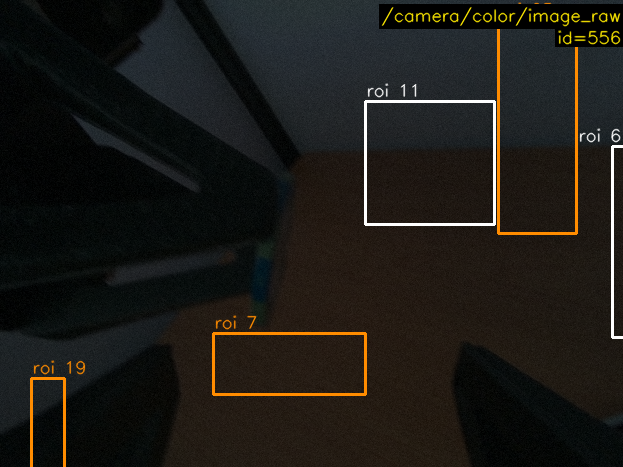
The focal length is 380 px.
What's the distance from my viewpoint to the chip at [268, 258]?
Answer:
7.9 centimeters
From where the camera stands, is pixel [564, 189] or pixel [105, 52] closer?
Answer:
pixel [105, 52]
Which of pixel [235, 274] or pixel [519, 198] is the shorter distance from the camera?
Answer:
pixel [235, 274]
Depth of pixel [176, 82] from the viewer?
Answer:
60.8 centimeters
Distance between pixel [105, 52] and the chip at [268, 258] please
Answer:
10.9 centimeters
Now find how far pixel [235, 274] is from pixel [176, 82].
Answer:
58.7 centimeters
